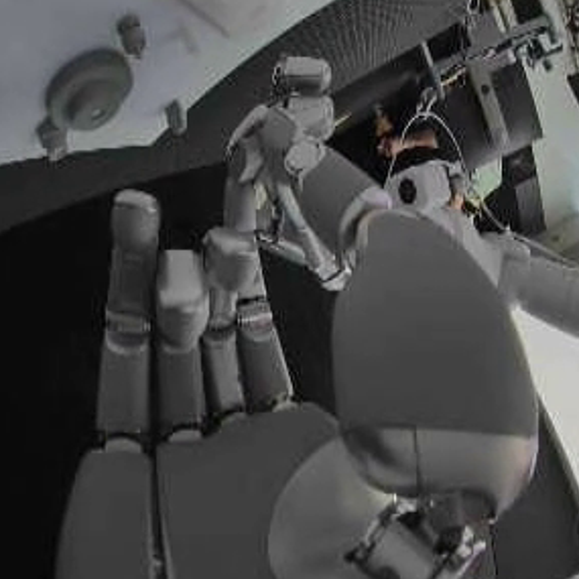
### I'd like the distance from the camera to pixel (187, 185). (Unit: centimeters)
Looks like 101.3 cm.

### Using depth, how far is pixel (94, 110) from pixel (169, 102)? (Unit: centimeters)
About 11.8 cm.

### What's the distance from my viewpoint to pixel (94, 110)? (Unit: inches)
The camera is 5.3 in from pixel (94, 110).

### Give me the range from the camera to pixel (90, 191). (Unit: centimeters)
Estimated at 30.0 cm.

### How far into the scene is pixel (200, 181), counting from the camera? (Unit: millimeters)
I'd say 1076 mm.

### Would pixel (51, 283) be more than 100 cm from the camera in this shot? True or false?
false

